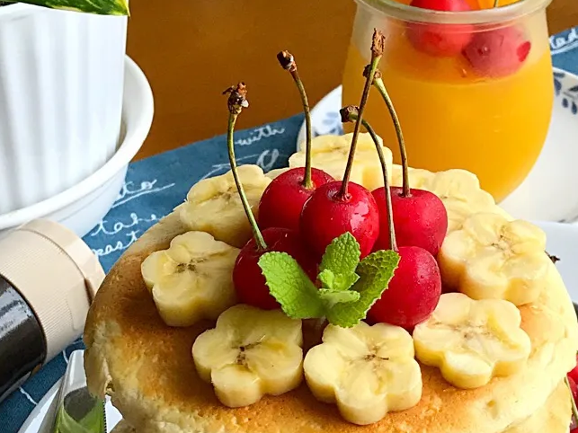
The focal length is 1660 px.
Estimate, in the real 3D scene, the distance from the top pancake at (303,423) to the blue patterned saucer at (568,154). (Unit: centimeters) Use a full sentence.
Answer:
The distance from the top pancake at (303,423) to the blue patterned saucer at (568,154) is 27.3 centimeters.
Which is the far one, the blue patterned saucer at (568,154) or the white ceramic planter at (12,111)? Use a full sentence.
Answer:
Out of the blue patterned saucer at (568,154) and the white ceramic planter at (12,111), the one further from the camera is the blue patterned saucer.
